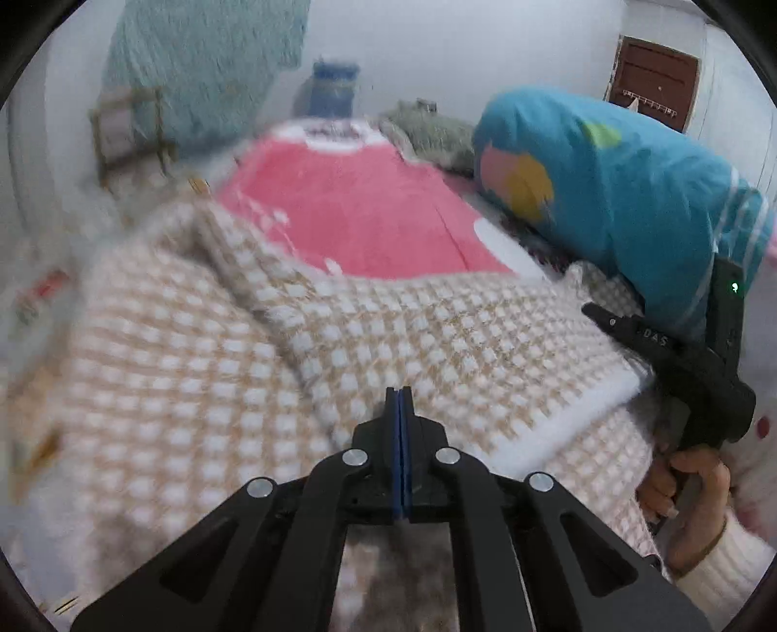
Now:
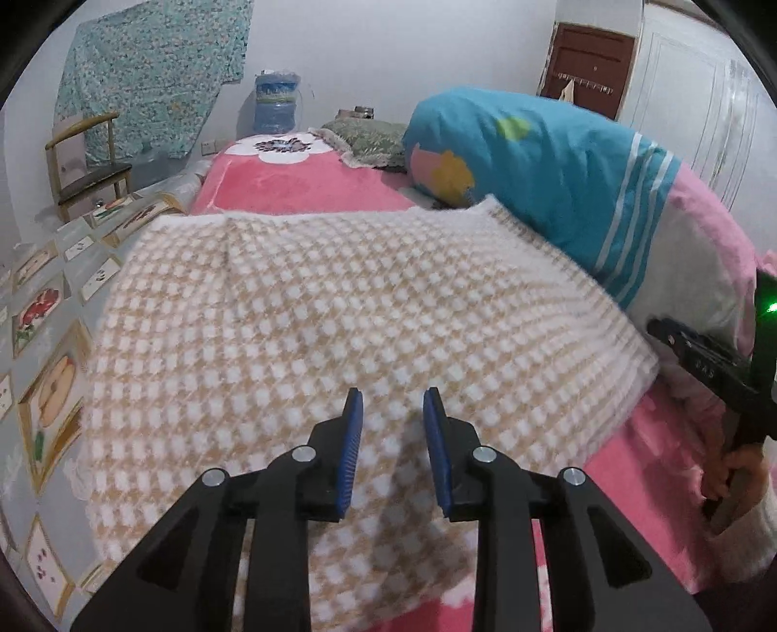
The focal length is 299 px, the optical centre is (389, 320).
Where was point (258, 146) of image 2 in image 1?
[307, 131]
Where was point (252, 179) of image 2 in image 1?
[295, 168]
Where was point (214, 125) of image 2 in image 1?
[268, 108]
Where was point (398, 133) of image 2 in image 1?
[465, 131]
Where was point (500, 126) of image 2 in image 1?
[588, 131]
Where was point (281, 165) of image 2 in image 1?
[331, 155]
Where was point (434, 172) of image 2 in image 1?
[507, 177]
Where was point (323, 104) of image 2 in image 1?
[382, 94]
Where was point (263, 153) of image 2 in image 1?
[312, 139]
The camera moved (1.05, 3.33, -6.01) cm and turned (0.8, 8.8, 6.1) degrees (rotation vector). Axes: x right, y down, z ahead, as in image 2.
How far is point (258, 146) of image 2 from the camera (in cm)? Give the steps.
In image 1: (307, 131)
Lens distortion: too large to triangulate
Depth by eye ≈ 49.4 cm
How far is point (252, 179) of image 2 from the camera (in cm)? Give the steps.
In image 1: (295, 168)
Lens distortion: too large to triangulate
Depth by eye ≈ 36.7 cm
